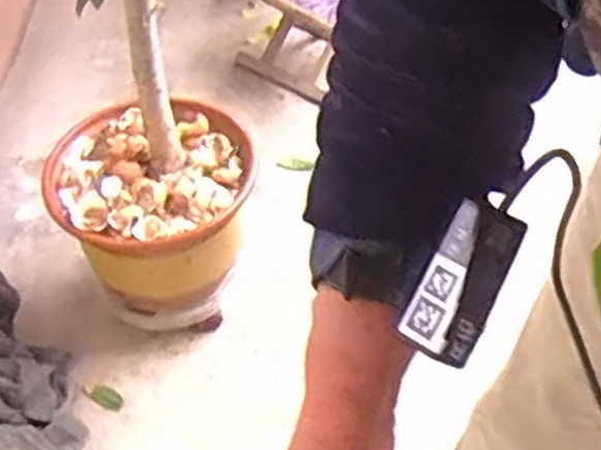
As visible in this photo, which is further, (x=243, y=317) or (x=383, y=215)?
(x=243, y=317)

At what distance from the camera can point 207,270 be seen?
1.164 m

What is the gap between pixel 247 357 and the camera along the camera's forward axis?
128.7 centimetres

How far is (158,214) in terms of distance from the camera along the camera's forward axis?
106.6cm

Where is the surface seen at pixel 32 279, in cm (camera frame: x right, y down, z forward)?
(-46.7, 9.5, 135.0)

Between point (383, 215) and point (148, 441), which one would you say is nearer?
point (383, 215)

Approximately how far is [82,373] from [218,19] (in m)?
1.003

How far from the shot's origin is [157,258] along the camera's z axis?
3.628 feet

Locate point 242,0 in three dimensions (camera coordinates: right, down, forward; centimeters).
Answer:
(-14.2, -54.3, 193.5)

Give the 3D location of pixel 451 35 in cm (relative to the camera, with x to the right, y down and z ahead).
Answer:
(6.6, -8.3, 35.6)

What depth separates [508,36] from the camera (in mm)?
363

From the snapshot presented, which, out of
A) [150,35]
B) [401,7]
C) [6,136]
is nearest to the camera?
[401,7]

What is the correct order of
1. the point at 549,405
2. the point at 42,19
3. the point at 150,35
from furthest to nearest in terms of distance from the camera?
the point at 42,19, the point at 150,35, the point at 549,405

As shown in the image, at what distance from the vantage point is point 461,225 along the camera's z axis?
0.341m

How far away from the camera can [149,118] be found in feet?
3.588

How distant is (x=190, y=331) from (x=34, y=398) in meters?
0.269

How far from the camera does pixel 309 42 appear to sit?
1.790 meters

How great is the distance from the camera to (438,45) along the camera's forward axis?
13.96 inches

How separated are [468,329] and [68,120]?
4.772 ft

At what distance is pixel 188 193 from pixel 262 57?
2.397 ft

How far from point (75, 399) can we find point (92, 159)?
367 millimetres

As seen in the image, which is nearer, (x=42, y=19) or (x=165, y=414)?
(x=165, y=414)

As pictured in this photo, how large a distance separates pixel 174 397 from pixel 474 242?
0.968 meters
